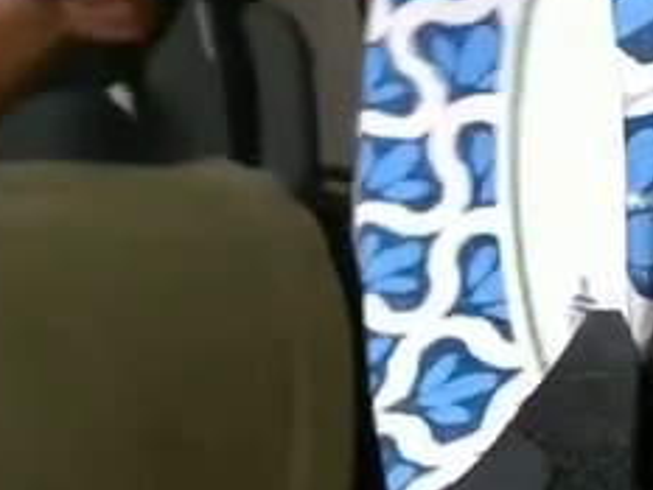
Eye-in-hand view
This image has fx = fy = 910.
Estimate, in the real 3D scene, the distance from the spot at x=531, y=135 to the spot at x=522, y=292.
Approximately 3.3 cm

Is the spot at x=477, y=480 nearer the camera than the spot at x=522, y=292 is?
Yes

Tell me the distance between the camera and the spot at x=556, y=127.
Approximately 17.5 cm

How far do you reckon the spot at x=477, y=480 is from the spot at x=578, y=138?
Approximately 11.5 cm

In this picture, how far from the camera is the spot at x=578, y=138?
Approximately 16.8 cm

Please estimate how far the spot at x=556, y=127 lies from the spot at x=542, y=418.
Approximately 11.1 cm

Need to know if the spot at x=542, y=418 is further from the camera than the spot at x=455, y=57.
No

